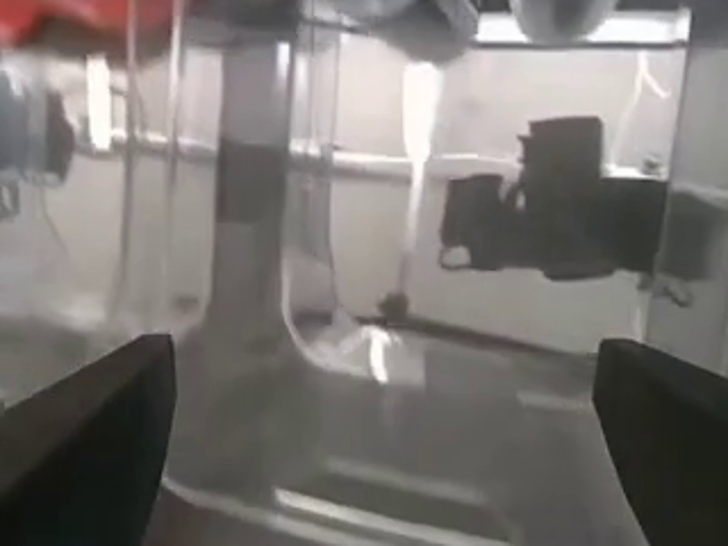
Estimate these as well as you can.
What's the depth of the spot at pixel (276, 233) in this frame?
The camera is 12.6 inches from the spot at pixel (276, 233).
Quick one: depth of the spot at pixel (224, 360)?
13.3 inches from the camera.
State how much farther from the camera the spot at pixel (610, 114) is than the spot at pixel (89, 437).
8.1 inches farther.
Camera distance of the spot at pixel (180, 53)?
Roughly 12.5 inches from the viewpoint.
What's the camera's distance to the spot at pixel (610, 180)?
That's 11.1 inches.
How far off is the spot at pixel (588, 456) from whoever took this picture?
Depth: 11.9 inches.
